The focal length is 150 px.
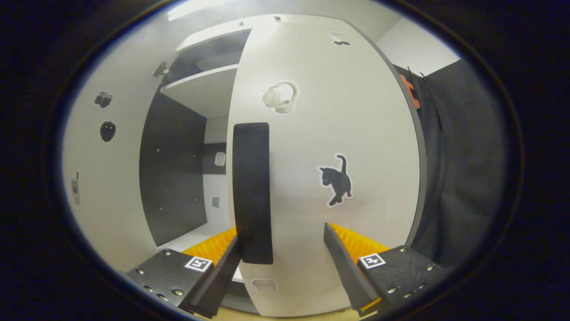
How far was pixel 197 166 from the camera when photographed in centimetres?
43.8

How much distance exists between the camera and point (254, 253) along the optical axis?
0.358 feet

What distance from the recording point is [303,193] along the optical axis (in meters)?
0.15

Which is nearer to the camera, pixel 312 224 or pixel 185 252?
pixel 185 252

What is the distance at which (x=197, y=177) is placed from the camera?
17.10 inches

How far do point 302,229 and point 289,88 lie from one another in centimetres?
18.9

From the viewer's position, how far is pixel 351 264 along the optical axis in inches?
2.52

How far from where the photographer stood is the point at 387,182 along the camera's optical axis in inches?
5.88

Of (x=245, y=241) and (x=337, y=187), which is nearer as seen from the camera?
(x=245, y=241)

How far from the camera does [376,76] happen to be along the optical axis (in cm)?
16.3

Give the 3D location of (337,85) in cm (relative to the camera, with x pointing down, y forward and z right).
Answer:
(-11.2, 16.2, 6.9)

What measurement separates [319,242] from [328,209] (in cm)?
4.9

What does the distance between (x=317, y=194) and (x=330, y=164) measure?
0.129 ft

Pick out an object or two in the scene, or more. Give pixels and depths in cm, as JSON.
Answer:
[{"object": "dark inner wall", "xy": [172, 170], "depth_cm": 31.1}, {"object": "shelf", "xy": [200, 88], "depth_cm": 28.2}, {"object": "cat sticker", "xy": [337, 180], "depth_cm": 15.1}]

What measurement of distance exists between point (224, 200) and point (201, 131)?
0.29m

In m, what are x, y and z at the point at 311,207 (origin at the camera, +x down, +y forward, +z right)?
(0.057, 0.149, 0.029)

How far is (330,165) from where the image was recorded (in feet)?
0.50

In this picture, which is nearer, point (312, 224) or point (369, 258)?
point (369, 258)
